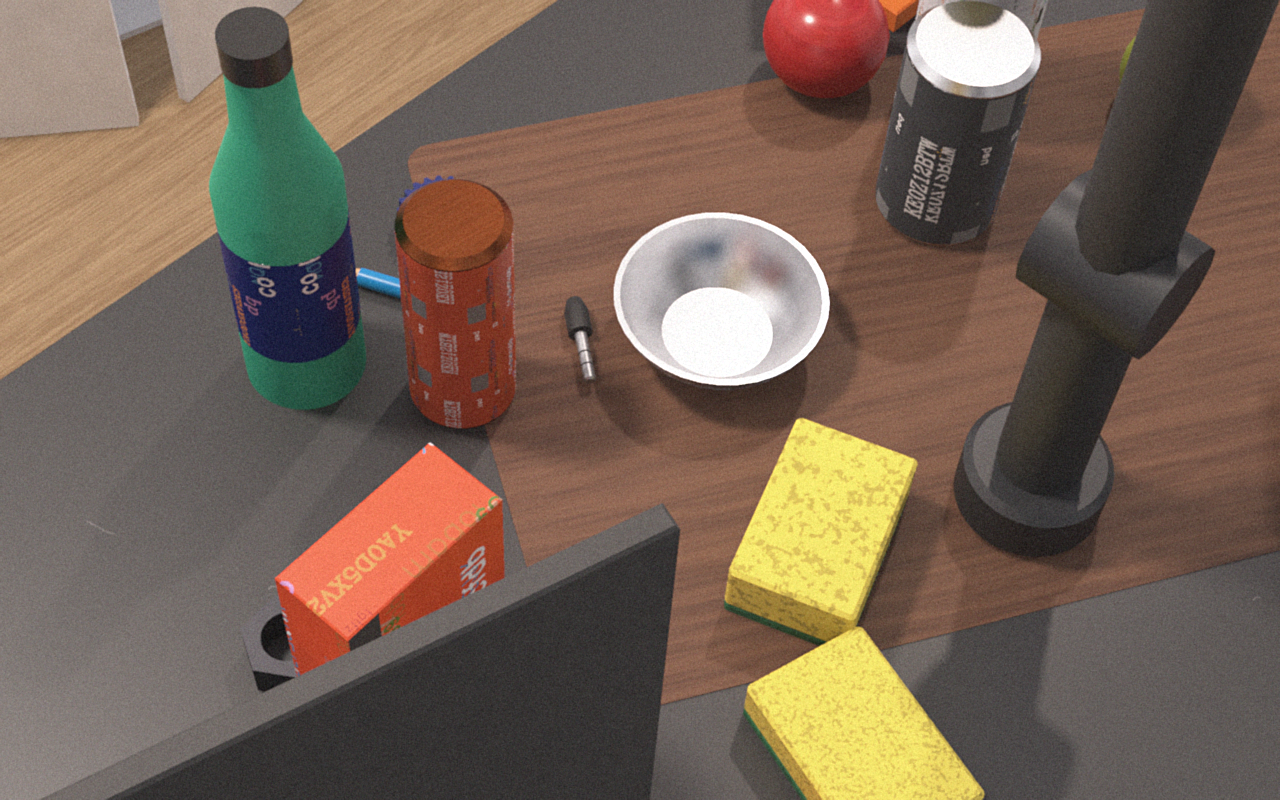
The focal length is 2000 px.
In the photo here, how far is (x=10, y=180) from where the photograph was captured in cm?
216.9

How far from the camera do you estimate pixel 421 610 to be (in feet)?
2.49

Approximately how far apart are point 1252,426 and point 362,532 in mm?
490

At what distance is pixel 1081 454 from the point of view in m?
0.91

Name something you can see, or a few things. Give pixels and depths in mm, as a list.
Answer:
- bottle [283, 224]: 875 mm
- can [955, 121]: 982 mm

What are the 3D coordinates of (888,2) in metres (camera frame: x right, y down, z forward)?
(0.143, -0.228, 1.146)

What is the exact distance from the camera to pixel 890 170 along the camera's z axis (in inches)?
41.03

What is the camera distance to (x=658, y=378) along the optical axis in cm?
100.9

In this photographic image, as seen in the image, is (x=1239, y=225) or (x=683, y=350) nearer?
(x=683, y=350)

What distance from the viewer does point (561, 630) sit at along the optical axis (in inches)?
18.16

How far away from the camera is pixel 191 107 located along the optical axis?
7.345 feet

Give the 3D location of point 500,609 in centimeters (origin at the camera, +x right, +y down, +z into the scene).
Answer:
(-3.1, 4.6, 43.9)

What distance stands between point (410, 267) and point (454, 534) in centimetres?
18.1

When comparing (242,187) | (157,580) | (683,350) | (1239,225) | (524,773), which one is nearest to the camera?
(524,773)

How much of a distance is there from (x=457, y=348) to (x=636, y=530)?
19.10 inches

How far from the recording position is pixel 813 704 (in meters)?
0.88

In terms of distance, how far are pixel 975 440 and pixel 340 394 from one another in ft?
1.02

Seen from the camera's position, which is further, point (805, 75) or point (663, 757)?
point (805, 75)
